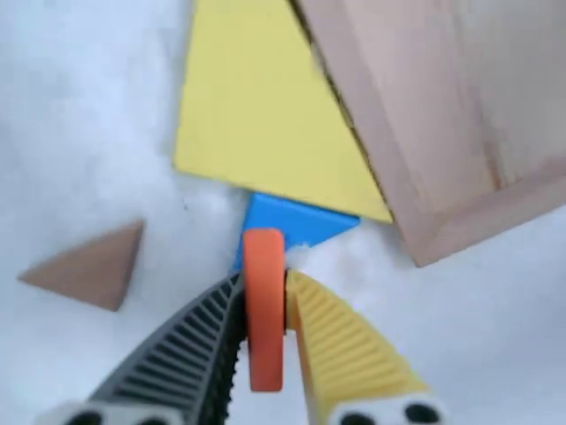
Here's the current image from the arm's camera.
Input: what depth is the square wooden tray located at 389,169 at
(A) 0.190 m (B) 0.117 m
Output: B
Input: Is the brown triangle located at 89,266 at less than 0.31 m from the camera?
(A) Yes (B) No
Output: A
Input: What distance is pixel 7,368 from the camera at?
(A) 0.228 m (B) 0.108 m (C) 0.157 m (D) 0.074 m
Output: C
